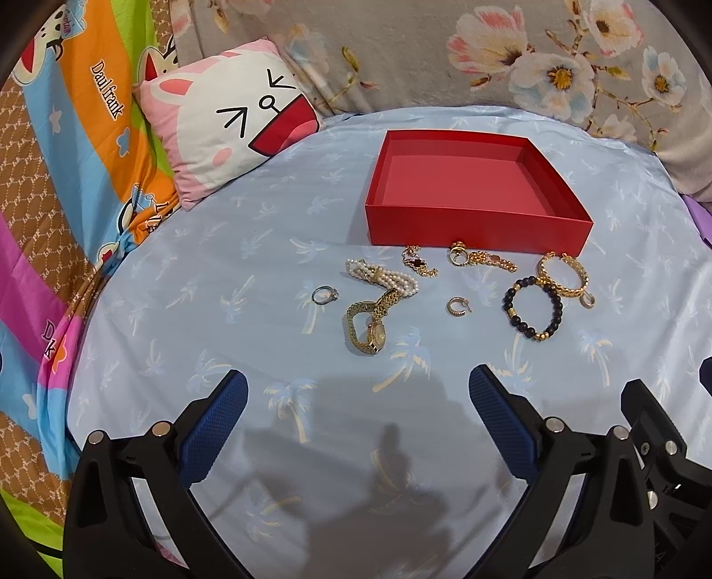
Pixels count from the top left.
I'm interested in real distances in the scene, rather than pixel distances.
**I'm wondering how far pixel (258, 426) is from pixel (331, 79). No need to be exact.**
approx. 70cm

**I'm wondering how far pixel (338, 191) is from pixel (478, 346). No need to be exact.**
approx. 28cm

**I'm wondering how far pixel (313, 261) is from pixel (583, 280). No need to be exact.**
approx. 29cm

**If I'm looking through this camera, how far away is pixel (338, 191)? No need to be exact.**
approx. 38cm

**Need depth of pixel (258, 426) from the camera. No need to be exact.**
approx. 18cm

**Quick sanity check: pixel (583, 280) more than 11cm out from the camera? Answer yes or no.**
yes

